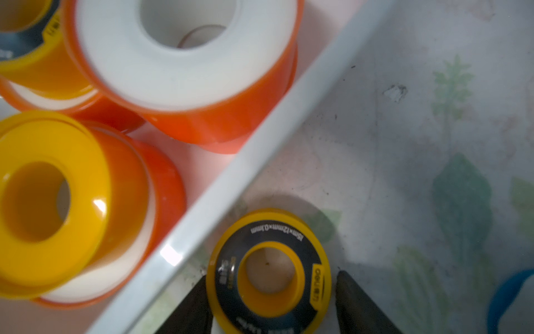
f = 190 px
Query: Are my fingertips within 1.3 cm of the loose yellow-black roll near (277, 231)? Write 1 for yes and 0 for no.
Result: 0
